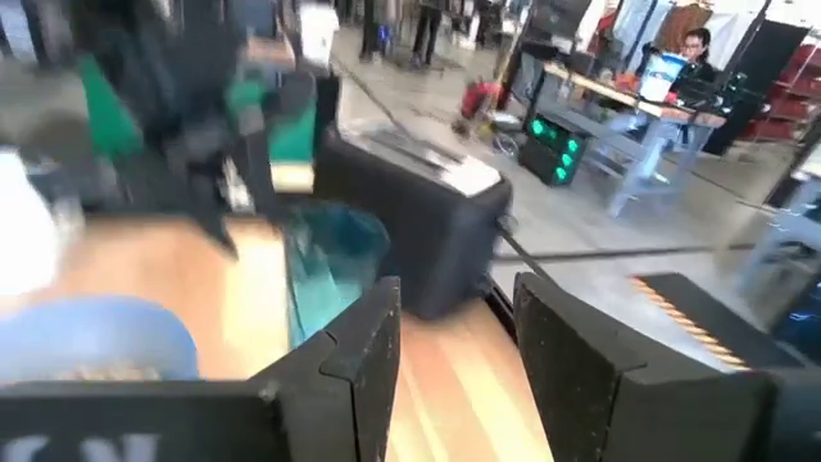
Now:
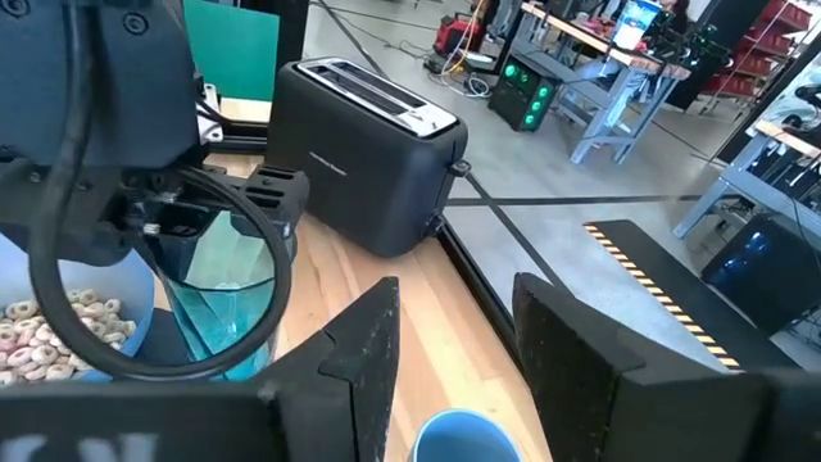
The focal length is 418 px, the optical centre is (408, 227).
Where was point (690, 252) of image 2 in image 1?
[750, 304]
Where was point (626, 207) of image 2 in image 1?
[673, 259]
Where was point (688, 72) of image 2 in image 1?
[722, 120]
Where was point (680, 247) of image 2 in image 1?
[737, 299]
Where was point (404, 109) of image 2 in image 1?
[444, 169]
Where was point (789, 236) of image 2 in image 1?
out of view
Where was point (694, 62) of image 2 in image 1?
[728, 109]
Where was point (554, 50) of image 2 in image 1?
[581, 107]
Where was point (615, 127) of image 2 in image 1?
[651, 178]
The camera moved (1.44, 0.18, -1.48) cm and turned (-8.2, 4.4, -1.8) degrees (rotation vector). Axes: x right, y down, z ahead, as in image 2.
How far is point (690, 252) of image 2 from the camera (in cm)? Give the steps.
In image 1: (750, 304)
Lens distortion: small
Corrected for the turn = (750, 304) rotated by (8.2, -4.4, 1.8) degrees = (693, 250)
Shift in x = 693 − 690 = 3 px, too small to triangulate
Depth by eye ≈ 262.8 cm
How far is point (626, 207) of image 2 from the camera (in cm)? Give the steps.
In image 1: (673, 259)
Lens distortion: small
Corrected for the turn = (673, 259) rotated by (8.2, -4.4, 1.8) degrees = (629, 206)
Shift in x = 629 − 626 = 3 px, too small to triangulate
Depth by eye ≈ 287.1 cm
